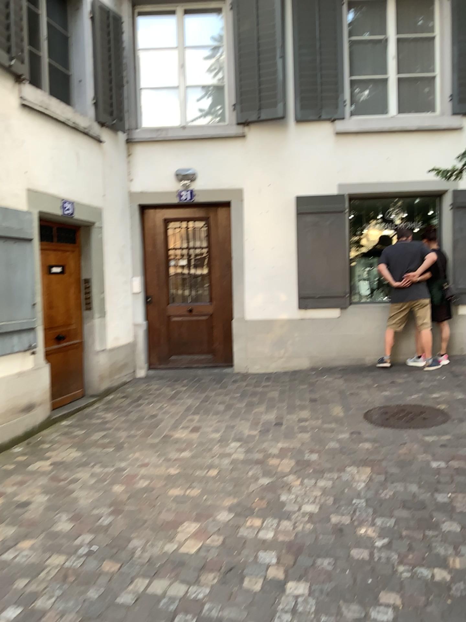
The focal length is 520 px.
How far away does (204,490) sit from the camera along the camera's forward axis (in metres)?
3.30

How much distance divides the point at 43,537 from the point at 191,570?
91 centimetres

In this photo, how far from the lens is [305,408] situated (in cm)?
487

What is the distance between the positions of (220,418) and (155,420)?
0.62 meters

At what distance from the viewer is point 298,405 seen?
4957 mm

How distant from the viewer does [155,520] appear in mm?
2961

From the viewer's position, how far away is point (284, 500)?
10.2 feet

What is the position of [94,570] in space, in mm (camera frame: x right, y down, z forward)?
(-675, 1267, 2512)

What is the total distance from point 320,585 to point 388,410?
8.12 ft

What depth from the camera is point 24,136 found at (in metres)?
4.63

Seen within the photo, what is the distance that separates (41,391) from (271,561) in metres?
3.09

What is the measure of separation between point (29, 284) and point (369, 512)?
3221 millimetres

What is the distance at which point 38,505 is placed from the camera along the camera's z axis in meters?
3.21

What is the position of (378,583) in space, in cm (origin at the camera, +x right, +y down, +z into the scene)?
(65, 123, 232)

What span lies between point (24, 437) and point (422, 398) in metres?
3.62

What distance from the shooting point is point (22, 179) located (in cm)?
453

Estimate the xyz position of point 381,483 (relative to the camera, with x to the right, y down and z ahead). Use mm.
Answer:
(920, 1090, 3244)

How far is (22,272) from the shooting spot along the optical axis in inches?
173
